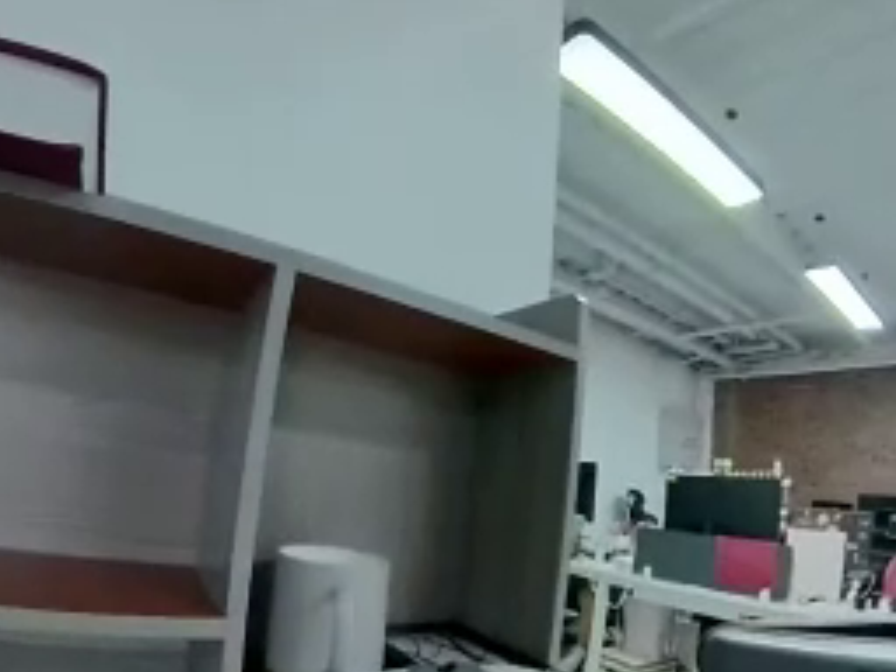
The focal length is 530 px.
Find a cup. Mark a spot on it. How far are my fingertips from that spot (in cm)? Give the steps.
Where the fingertips would meet: pixel (492, 651), depth ≈ 11.0 cm
Cup: pixel (320, 617), depth ≈ 32.8 cm
Ahead = object depth - fingertip depth = 32.8 - 11.0 = 21.8 cm
Right of the fingertips ≈ -9.7 cm
Down from the fingertips ≈ 8.4 cm
Total distance = √(ahead² + right² + down²) = √(21.8² + (-9.7)² + 8.4²) = 25.3 cm
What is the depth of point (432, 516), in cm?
49.8
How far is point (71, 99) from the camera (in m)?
0.194
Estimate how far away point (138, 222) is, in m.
0.246
